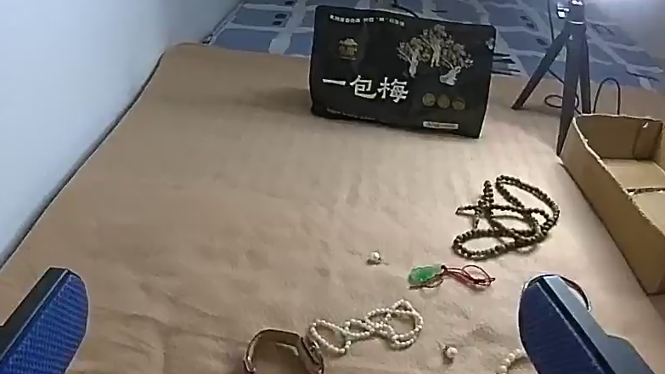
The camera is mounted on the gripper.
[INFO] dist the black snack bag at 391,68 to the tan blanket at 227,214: 29.2cm.
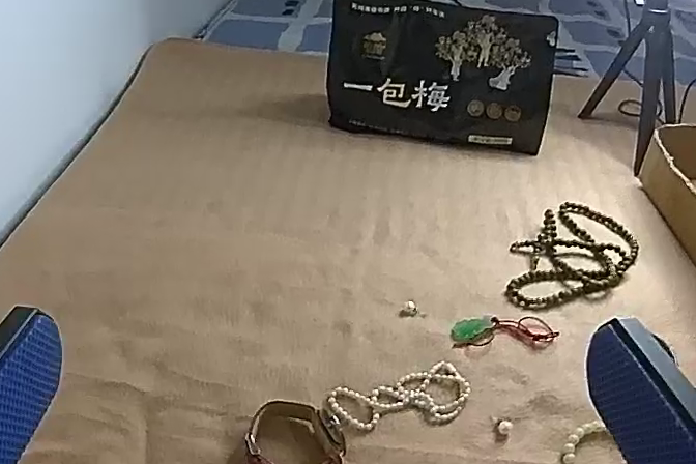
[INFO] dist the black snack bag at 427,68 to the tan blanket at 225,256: 29.2cm.
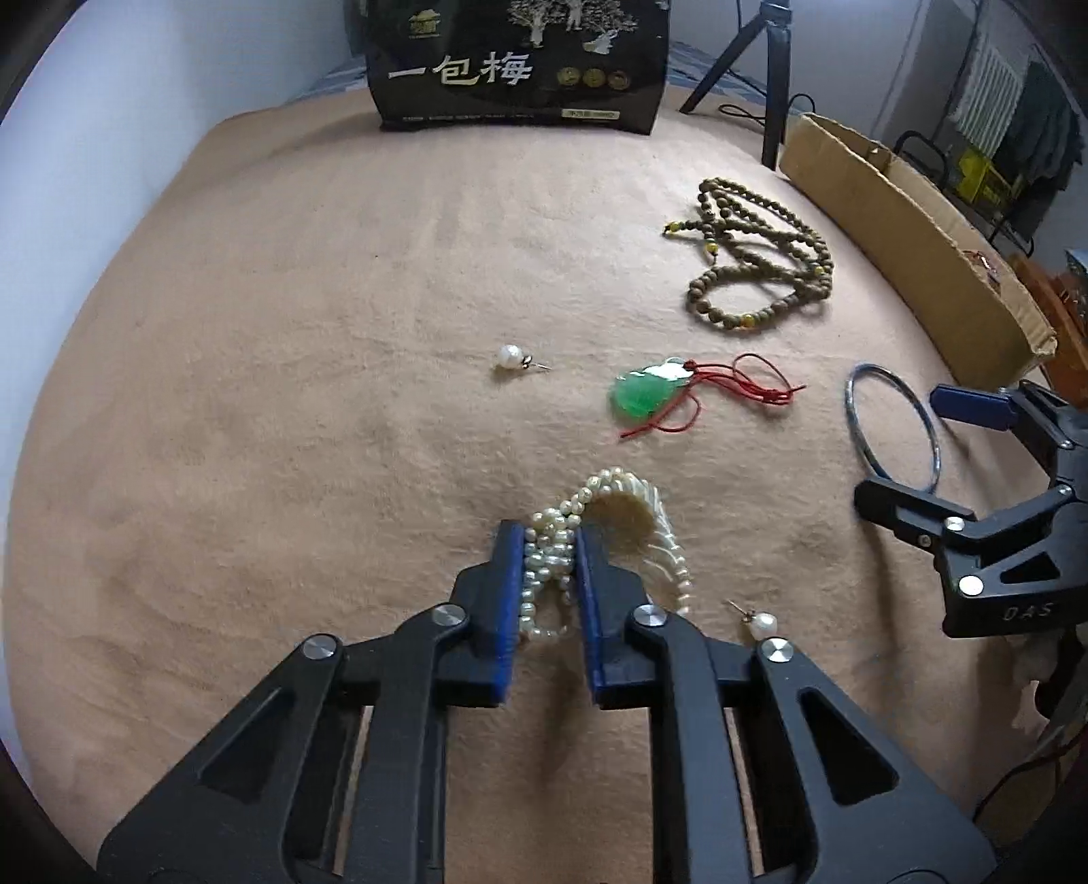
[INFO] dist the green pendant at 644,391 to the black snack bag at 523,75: 28.3cm.
